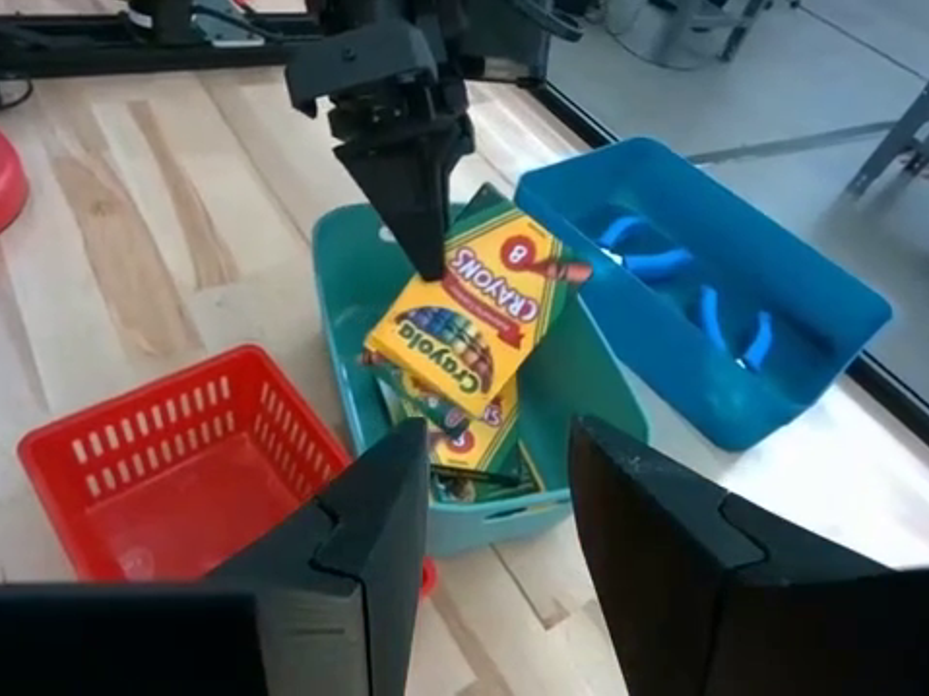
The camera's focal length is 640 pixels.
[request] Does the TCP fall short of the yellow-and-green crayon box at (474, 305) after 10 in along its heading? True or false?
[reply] False
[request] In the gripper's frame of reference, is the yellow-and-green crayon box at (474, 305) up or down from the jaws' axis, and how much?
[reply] 1.6 in down
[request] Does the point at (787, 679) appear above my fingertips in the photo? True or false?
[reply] False
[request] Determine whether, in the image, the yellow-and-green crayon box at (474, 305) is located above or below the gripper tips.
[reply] Above
